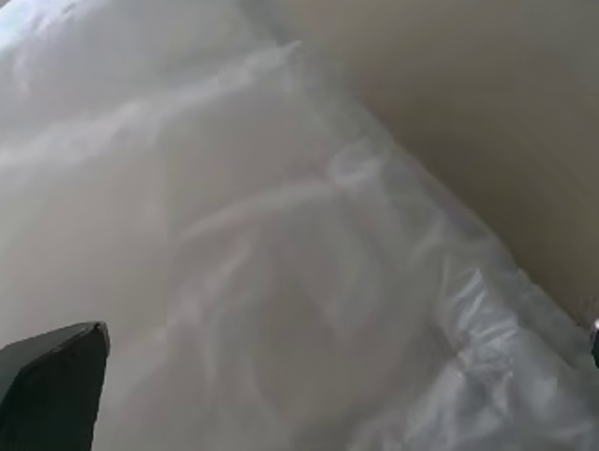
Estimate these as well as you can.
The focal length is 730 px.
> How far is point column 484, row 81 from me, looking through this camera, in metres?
about 0.159m
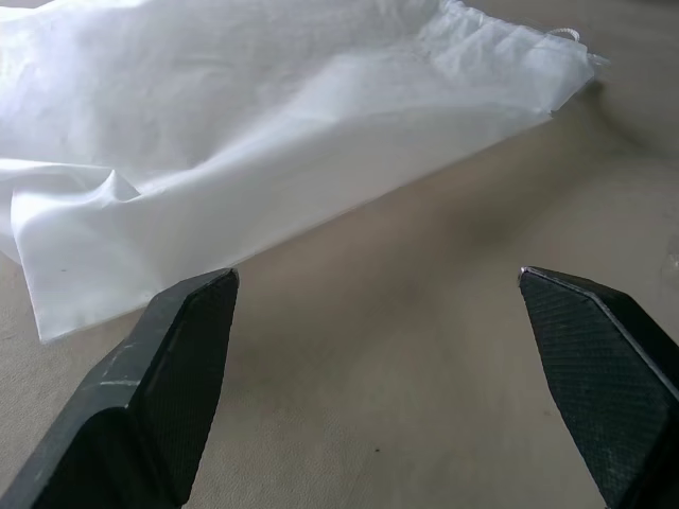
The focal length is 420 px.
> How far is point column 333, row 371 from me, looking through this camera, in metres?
about 0.135m
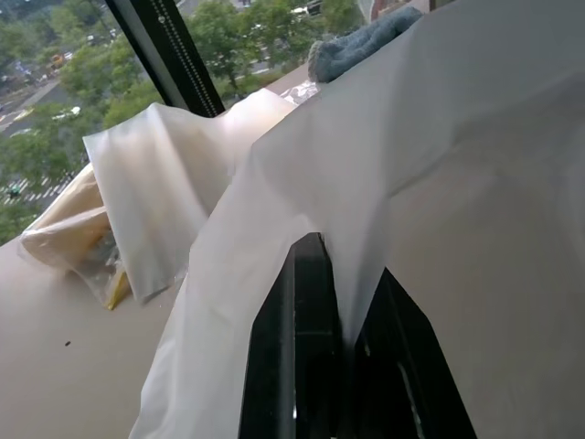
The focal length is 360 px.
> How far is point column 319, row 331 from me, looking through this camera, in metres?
about 0.060m
